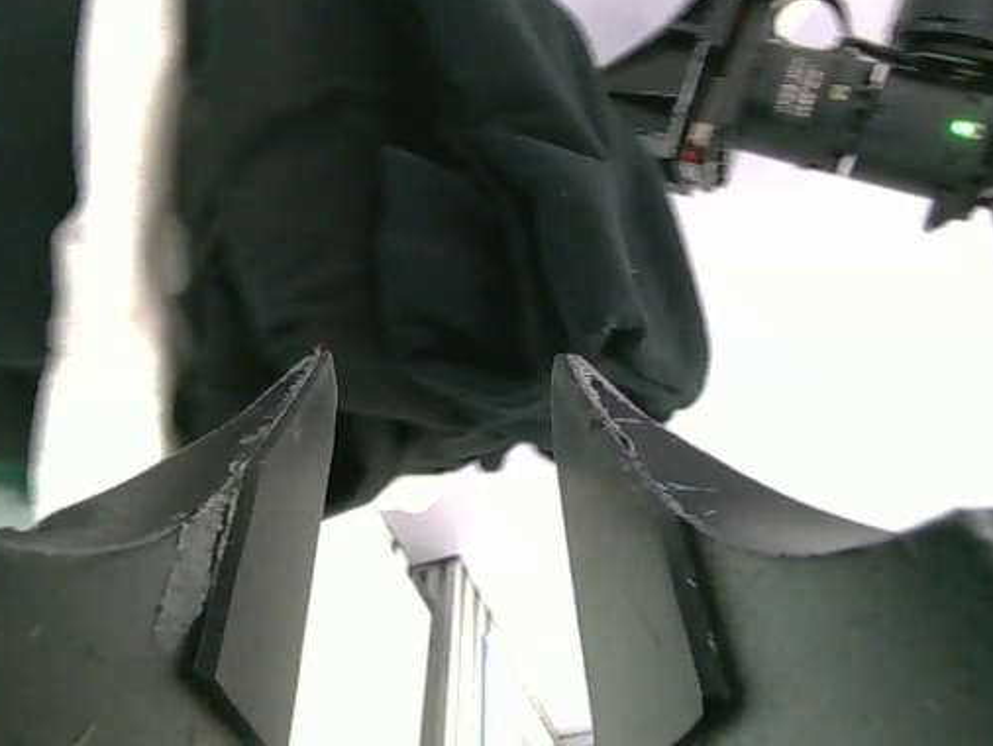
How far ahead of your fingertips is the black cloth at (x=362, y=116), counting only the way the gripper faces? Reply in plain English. 8.5cm ahead.
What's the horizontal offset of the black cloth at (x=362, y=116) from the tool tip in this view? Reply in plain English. Probably 2.2cm to the left.
